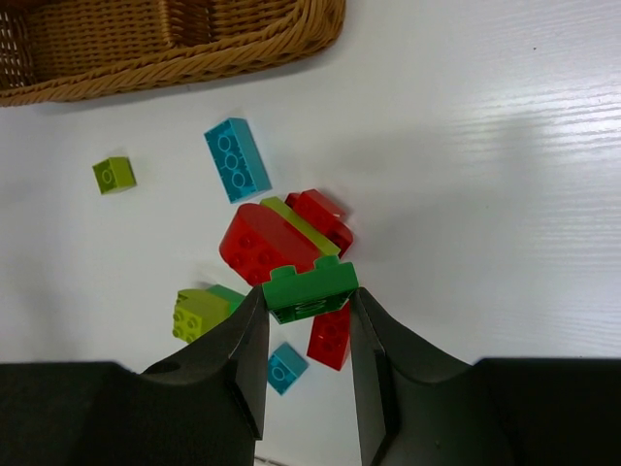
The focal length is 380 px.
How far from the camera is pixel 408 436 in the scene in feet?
0.204

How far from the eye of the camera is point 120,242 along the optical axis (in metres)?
0.433

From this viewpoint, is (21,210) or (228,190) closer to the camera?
(228,190)

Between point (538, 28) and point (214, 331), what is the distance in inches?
9.66

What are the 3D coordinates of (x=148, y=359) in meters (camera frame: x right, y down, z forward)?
(-0.205, 0.148, 0.460)

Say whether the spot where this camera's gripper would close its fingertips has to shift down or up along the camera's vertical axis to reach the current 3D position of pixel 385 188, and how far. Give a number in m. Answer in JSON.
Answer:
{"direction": "up", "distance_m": 0.058}

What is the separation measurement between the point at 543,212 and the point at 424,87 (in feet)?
0.366

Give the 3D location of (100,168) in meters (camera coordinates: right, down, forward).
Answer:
(-0.225, -0.072, 0.392)

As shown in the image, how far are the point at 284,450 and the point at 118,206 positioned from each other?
31.7 centimetres

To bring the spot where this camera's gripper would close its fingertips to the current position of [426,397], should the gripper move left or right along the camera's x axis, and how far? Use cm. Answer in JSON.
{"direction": "right", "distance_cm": 1.7}

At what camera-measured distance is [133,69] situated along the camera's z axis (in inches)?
11.42

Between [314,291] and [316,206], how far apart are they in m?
0.141

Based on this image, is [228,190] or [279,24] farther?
[228,190]

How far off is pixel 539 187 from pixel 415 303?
0.382ft

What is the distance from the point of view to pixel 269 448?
390mm

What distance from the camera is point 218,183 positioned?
0.351m

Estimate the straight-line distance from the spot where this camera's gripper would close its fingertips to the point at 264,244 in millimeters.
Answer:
85

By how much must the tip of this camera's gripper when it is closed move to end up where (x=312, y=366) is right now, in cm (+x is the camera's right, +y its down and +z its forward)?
(-0.1, 9.6, 20.0)

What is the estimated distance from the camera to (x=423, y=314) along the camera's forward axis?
29.0cm

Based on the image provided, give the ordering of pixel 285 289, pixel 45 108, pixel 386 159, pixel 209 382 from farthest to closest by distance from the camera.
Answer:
1. pixel 45 108
2. pixel 386 159
3. pixel 285 289
4. pixel 209 382

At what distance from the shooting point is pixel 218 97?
330 millimetres

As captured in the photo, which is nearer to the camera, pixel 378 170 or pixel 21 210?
pixel 378 170

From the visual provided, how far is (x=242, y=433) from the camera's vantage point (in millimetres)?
86

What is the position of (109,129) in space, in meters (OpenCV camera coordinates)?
(-0.221, -0.115, 0.401)

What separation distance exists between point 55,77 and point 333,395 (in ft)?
1.439

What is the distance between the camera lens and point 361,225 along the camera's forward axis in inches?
11.68

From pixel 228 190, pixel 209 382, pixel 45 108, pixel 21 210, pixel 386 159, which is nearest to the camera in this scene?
pixel 209 382
